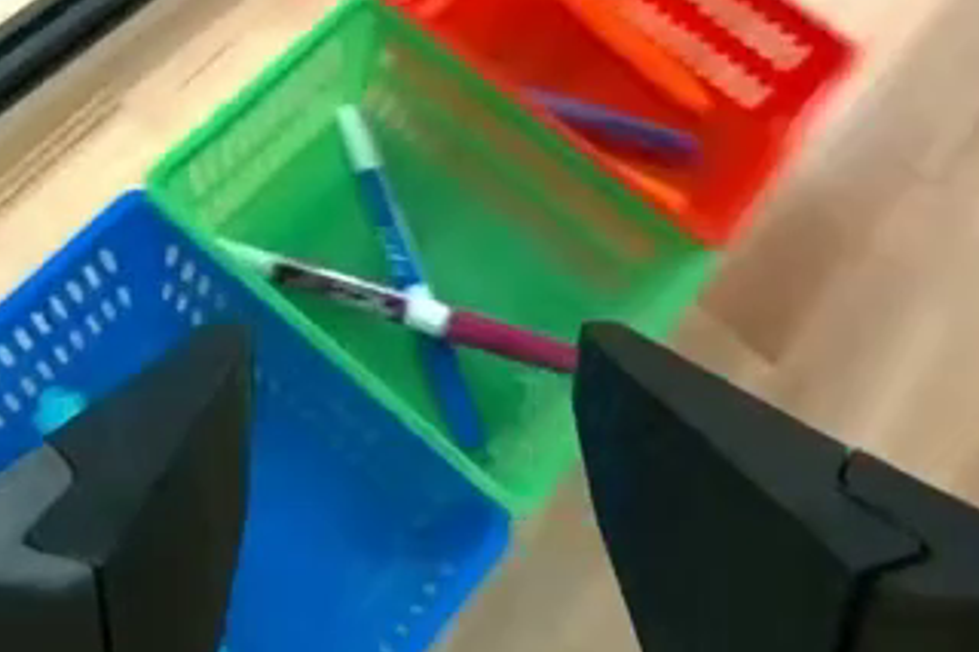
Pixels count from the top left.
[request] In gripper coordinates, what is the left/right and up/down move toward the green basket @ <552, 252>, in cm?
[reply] It's 6.7 cm to the right and 9.0 cm down.
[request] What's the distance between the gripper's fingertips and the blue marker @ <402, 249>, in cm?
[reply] Estimated at 24.8 cm.
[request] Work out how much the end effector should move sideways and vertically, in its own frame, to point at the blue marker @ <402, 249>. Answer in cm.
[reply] The alignment correction needed for the blue marker @ <402, 249> in the tool frame is 1.0 cm to the right and 8.4 cm down.
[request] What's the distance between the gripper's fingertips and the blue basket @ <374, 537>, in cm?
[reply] Estimated at 23.2 cm.
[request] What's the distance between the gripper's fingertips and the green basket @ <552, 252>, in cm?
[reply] Estimated at 26.8 cm.
